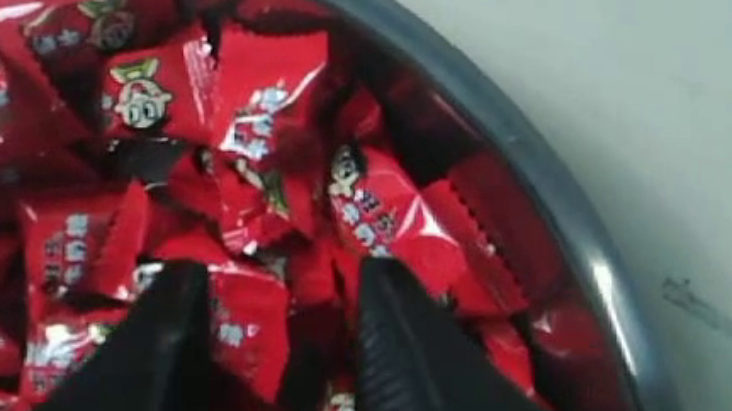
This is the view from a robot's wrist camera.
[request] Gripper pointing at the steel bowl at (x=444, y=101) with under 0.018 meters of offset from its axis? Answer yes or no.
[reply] No.
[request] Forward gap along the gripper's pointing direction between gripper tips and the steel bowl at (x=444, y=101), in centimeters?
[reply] 3.8 centimeters.
